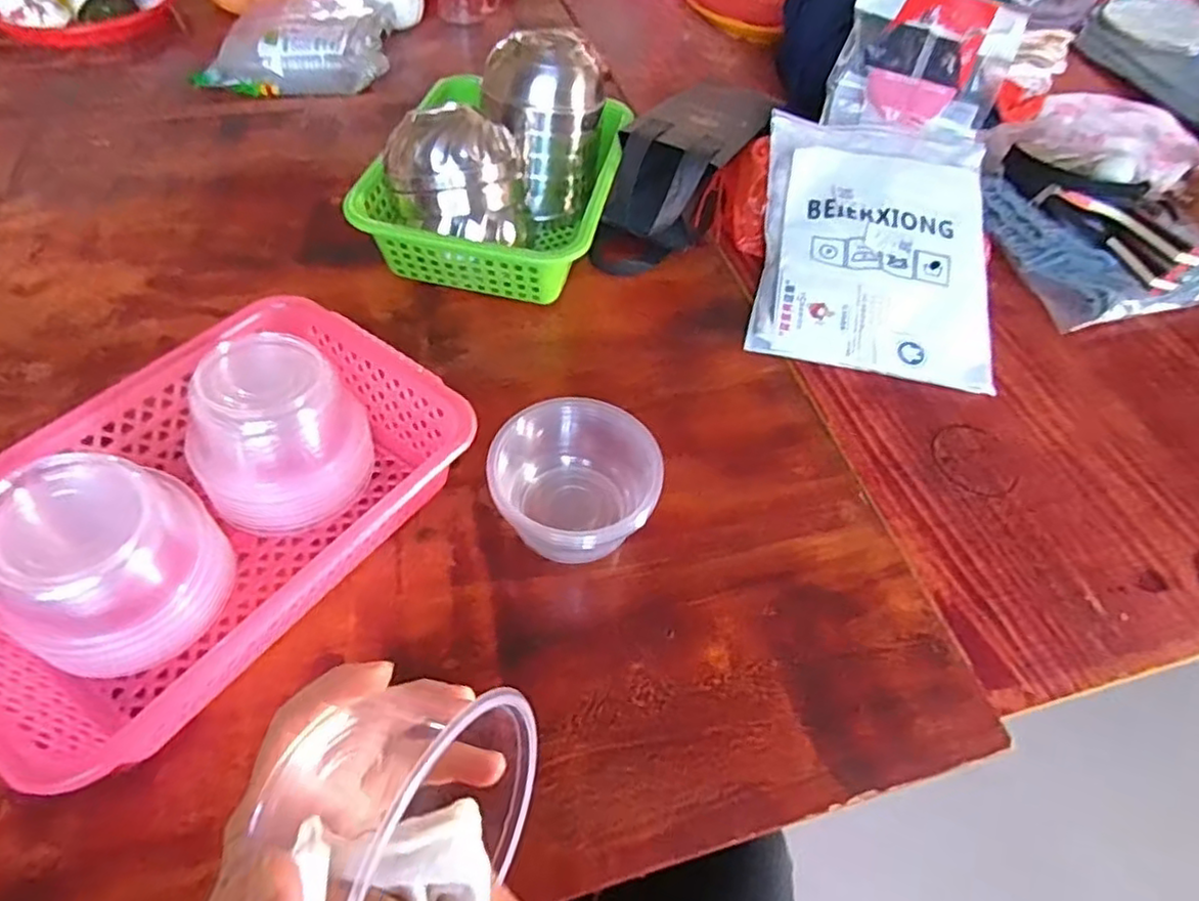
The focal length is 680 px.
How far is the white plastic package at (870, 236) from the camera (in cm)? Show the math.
Opposite edges: (866, 125), (866, 372)
Physical size: about 24.8 cm
Size in the image = 372 - 125 = 247 px
Distance from the camera = focal length * physical size / size in the image = 680 * 24.8 / 247 = 68.3 cm
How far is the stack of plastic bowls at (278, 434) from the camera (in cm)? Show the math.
Opposite edges: (278, 332), (278, 535)
Physical size: about 14.0 cm
Size in the image = 535 - 332 = 203 px
Distance from the camera = focal length * physical size / size in the image = 680 * 14.0 / 203 = 46.9 cm
